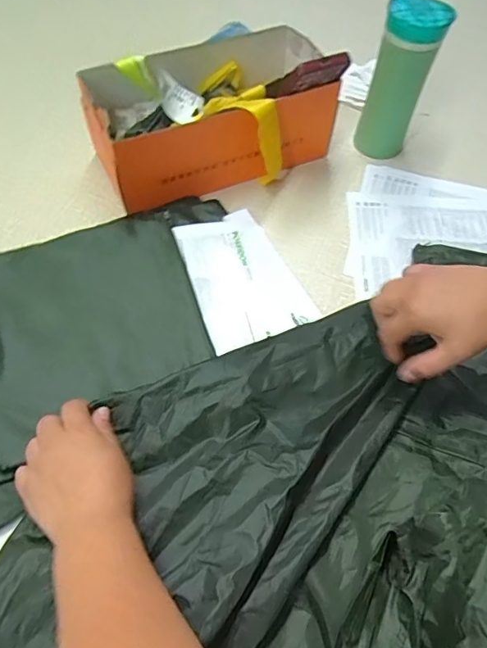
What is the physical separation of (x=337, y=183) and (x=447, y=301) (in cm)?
31.7

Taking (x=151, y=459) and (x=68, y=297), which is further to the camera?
(x=68, y=297)

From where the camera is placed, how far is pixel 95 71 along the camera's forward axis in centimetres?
56.7

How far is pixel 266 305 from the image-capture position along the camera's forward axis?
0.525m

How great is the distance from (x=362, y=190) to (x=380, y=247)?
0.346 feet

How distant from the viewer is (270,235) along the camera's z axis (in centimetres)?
59.5

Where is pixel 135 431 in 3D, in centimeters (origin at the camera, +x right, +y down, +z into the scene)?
(-9.7, 9.7, 41.7)

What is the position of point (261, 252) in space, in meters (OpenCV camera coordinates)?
(0.021, -0.087, 0.569)

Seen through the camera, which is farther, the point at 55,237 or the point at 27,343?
the point at 55,237

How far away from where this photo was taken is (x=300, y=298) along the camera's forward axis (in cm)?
53.9

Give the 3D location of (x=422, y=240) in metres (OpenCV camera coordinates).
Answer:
(0.230, -0.107, 0.598)

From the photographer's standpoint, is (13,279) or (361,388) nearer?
(361,388)

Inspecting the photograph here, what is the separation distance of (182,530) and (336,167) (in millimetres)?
520

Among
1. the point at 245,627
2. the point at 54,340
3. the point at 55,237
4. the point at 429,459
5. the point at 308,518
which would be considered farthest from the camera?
the point at 55,237

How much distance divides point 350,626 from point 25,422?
0.331 meters

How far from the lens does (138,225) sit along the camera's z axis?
0.570 metres

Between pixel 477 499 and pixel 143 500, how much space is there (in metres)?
0.291

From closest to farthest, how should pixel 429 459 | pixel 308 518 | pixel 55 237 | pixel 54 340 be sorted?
pixel 308 518 < pixel 429 459 < pixel 54 340 < pixel 55 237

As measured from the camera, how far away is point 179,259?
1.779 feet

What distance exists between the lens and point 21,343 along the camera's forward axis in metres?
0.483

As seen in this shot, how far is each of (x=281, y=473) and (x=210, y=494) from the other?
0.205ft

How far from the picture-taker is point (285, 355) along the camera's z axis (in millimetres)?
457

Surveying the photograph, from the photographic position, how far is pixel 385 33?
0.546 meters
